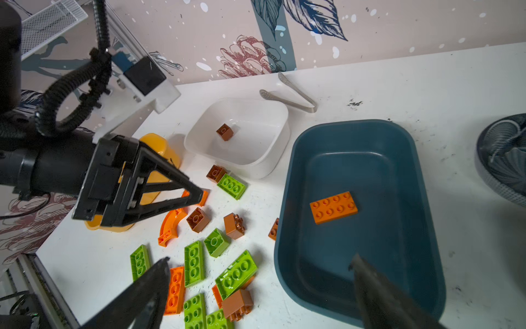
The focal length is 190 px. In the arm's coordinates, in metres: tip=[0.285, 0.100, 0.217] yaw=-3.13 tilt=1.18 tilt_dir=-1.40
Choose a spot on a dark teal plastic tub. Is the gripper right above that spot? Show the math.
Dark teal plastic tub: at (357, 156)
Going straight down, the gripper lands at: (315, 298)
Error right in the picture ≈ 0.108 m
Error up in the picture ≈ 0.187 m
Picture right, in the arm's axes = (cos(yaw), sin(yaw)) = (cos(-3.13), sin(-3.13)) = (-1.000, -0.012)
Picture up, in the arm's axes = (-sin(yaw), cos(yaw)) = (0.012, -1.000)
Move = error right × picture right + error up × picture up = 0.108 × (-1.000, -0.012) + 0.187 × (0.012, -1.000) = (-0.106, -0.188) m
Target = tip + move = (0.285, 0.100) + (-0.106, -0.188) = (0.179, -0.088) m
Length of the move = √((-0.106)² + (-0.188)²) = 0.216 m
Lined up (within 0.02 m)? 0.216 ≥ 0.02, so no
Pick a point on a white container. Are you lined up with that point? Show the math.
White container: at (256, 119)
Going straight down, the gripper lands at: (315, 298)
Error right in the picture ≈ -0.077 m
Error up in the picture ≈ 0.350 m
Picture right, in the arm's axes = (cos(yaw), sin(yaw)) = (cos(-3.13), sin(-3.13)) = (-1.000, -0.012)
Picture up, in the arm's axes = (-sin(yaw), cos(yaw)) = (0.012, -1.000)
Move = error right × picture right + error up × picture up = -0.077 × (-1.000, -0.012) + 0.350 × (0.012, -1.000) = (0.081, -0.349) m
Target = tip + move = (0.285, 0.100) + (0.081, -0.349) = (0.366, -0.249) m
Length of the move = √(0.081² + (-0.349)²) = 0.358 m
Lined up (within 0.02 m)? 0.358 ≥ 0.02, so no
